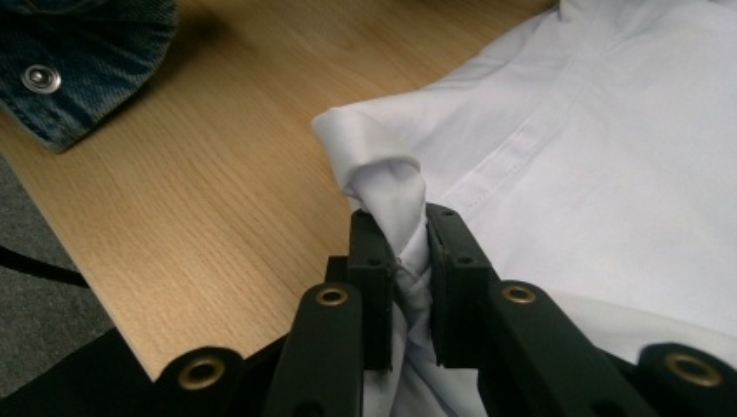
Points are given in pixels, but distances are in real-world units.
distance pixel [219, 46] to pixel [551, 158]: 14.0 centimeters.
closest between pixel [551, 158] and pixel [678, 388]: Pixel [678, 388].
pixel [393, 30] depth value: 17.1 centimeters.
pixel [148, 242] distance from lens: 11.7 centimeters.
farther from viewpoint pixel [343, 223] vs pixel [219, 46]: Pixel [219, 46].
